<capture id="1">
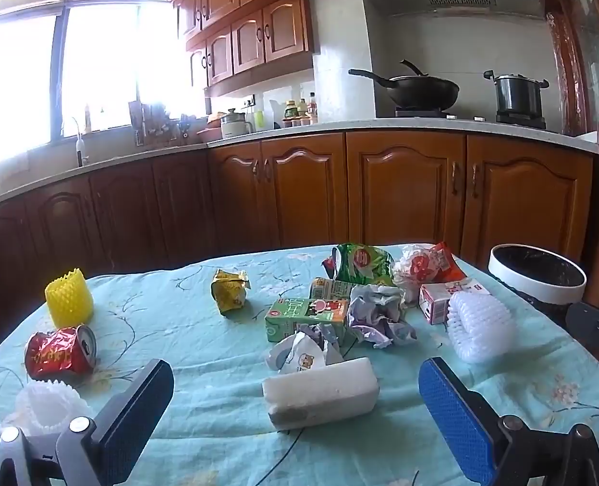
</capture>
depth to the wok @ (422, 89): 101 centimetres
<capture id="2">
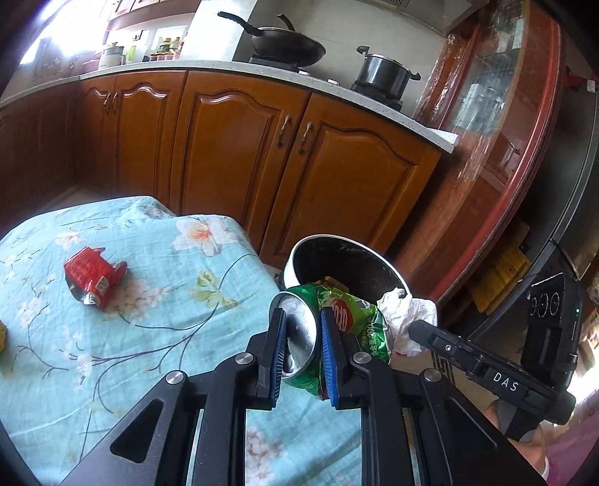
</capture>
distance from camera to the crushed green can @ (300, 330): 12 centimetres
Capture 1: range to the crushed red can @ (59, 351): 24 centimetres
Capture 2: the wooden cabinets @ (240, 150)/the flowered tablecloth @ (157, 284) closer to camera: the flowered tablecloth
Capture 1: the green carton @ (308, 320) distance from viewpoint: 30 centimetres
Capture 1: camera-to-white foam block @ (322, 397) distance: 20 centimetres
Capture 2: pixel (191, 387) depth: 7 centimetres
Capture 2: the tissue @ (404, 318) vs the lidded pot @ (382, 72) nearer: the tissue
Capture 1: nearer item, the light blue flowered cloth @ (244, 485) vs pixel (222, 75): the light blue flowered cloth @ (244, 485)
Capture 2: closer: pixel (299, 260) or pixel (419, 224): pixel (299, 260)
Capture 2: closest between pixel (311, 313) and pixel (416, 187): pixel (311, 313)
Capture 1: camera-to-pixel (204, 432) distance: 20 centimetres
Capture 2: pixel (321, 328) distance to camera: 11 centimetres
